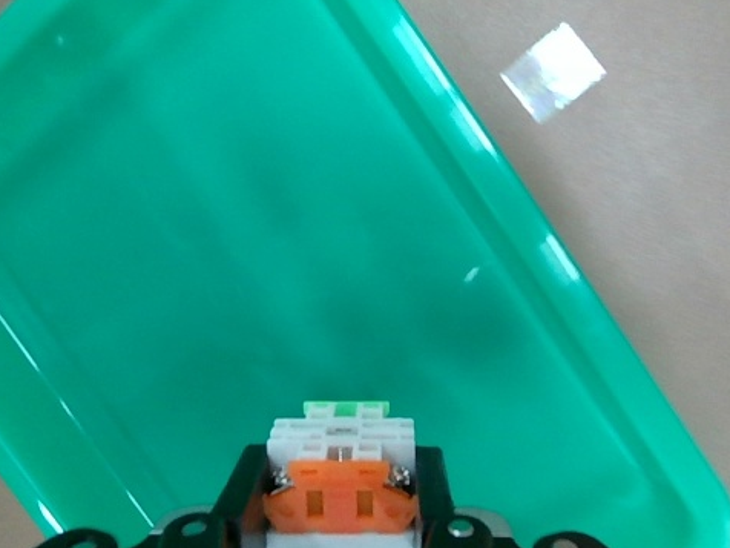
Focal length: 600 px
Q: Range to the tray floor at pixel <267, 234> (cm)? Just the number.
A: 25.2
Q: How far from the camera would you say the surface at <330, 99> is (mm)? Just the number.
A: 232
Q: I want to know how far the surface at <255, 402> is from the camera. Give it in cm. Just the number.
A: 27.2
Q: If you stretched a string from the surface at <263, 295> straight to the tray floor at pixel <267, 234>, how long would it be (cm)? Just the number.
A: 2.7
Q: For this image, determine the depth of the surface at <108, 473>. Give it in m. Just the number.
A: 0.294
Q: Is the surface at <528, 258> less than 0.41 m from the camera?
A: yep
